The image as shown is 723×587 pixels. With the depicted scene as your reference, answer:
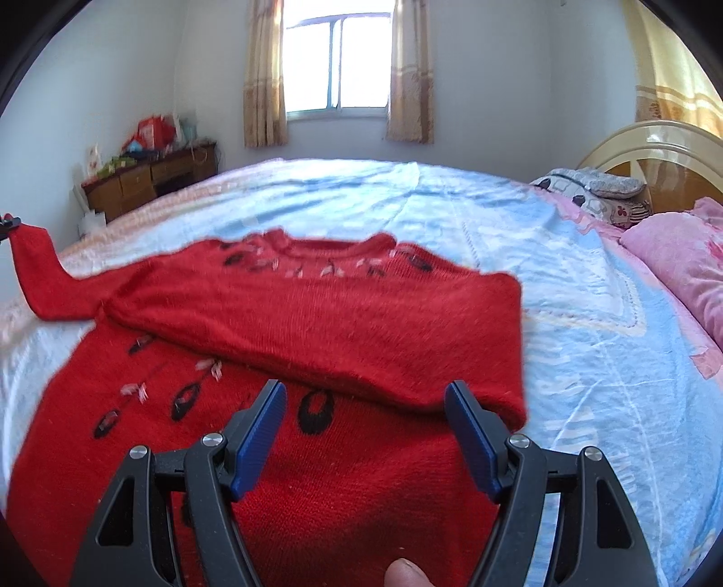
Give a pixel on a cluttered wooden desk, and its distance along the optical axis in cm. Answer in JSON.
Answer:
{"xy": [149, 181], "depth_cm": 135.1}

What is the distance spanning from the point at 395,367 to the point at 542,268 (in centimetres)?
27.1

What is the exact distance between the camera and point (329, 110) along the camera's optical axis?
1748 millimetres

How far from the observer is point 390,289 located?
0.233 metres

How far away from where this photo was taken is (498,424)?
0.080m

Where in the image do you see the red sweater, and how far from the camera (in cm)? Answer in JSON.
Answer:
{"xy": [276, 454], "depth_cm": 11.6}

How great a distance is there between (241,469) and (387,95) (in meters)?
2.277

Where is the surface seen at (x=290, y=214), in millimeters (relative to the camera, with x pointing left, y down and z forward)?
(128, -167, 449)

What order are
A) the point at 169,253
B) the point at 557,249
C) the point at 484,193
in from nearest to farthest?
1. the point at 169,253
2. the point at 557,249
3. the point at 484,193

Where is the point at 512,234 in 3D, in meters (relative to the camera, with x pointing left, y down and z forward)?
(-0.242, -0.126, 0.397)

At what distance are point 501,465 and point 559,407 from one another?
11.7 cm

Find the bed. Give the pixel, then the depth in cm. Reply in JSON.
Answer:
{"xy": [588, 361], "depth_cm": 17.0}

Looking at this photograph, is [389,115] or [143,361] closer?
[143,361]

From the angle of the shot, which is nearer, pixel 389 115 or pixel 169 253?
pixel 169 253

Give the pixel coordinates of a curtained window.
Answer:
(339,68)

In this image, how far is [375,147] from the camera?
1874 millimetres

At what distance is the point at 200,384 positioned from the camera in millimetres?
147

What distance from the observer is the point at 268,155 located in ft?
6.546

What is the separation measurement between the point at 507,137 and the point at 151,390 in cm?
233.3

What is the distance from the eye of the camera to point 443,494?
0.094 meters

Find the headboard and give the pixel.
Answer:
(655, 149)

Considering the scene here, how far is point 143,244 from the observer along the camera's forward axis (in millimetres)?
383
